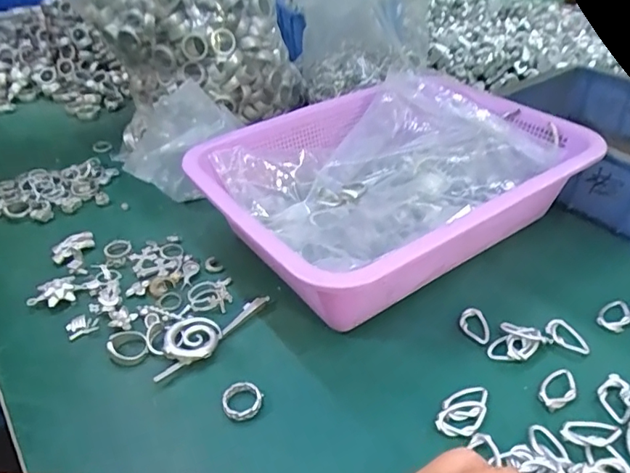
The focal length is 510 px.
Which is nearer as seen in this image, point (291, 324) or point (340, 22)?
point (291, 324)

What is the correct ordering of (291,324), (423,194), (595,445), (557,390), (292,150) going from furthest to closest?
(292,150) → (423,194) → (291,324) → (557,390) → (595,445)

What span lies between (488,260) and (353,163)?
0.485 ft

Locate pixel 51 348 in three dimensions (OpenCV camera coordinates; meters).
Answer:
(-0.190, 0.081, 0.366)

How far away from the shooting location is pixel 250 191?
43.5 cm

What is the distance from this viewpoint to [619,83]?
1.803ft

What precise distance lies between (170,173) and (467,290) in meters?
0.305

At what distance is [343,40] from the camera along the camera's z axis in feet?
1.969

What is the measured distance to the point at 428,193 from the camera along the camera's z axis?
16.50 inches

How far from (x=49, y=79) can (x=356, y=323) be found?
1.978 feet

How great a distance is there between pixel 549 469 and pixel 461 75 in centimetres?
56.9

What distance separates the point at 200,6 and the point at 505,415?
466 mm

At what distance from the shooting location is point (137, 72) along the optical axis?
1.788 ft

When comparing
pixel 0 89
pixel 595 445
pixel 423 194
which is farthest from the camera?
pixel 0 89

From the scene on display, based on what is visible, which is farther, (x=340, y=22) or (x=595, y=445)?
(x=340, y=22)

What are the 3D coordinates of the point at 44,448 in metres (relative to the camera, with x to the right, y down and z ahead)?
(-0.165, 0.129, 0.307)

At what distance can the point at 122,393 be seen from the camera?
1.087 ft

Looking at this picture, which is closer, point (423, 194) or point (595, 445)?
point (595, 445)

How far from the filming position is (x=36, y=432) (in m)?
0.315

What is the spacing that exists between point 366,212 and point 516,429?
19.1 centimetres

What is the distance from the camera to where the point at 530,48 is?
0.683 meters

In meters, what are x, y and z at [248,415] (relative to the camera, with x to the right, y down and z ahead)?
(-0.041, 0.110, 0.312)

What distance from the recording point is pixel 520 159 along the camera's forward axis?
1.421 feet
